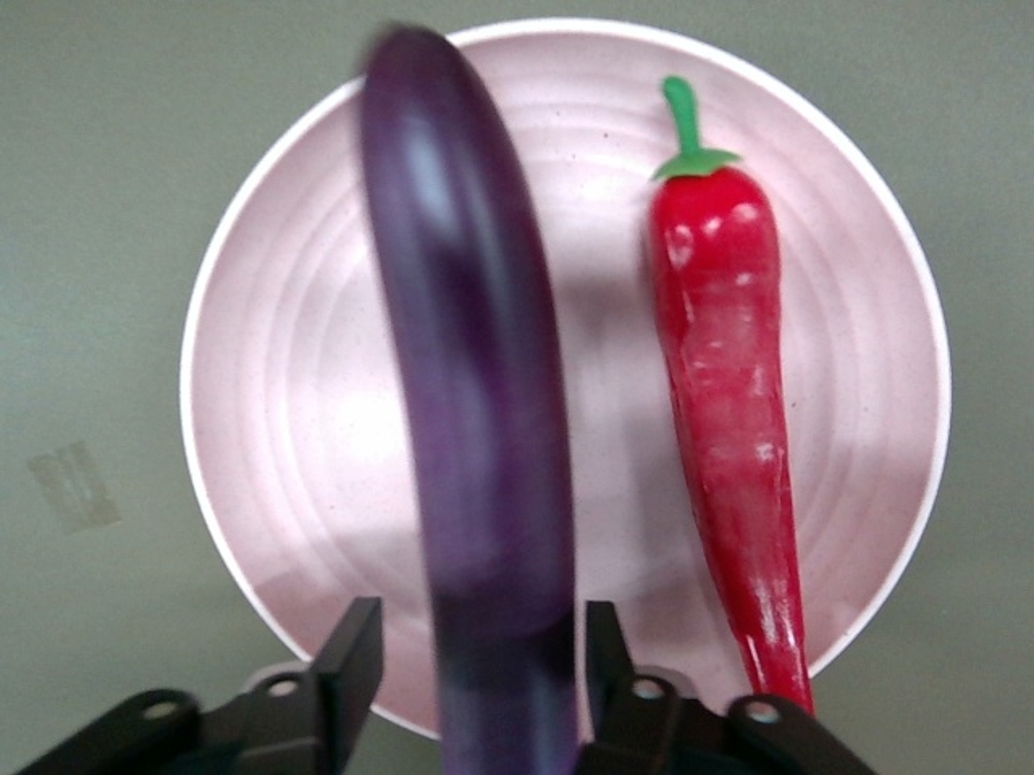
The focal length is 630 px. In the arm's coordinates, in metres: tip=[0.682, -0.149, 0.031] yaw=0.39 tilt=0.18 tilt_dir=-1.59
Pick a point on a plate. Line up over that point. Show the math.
Plate: at (296, 436)
Spot straight below the gripper: (482, 631)
Gap right in the image ~ -0.059 m
Gap up in the image ~ 0.044 m
Image right, in the arm's axes = (cos(yaw), sin(yaw)) = (cos(0.39), sin(0.39)) = (0.925, 0.380)
Image up, in the arm's axes = (-sin(yaw), cos(yaw)) = (-0.380, 0.925)
Move = gap right * image right + gap up * image up = -0.059 * (0.925, 0.380) + 0.044 * (-0.380, 0.925) = (-0.071, 0.018) m
Target = tip + move = (0.682, -0.149) + (-0.071, 0.018) = (0.611, -0.131) m
Distance to move = sqrt((-0.071)**2 + 0.018**2) = 0.073 m
Lined up to begin with (within 0.02 m)? 0.073 >= 0.02, so no
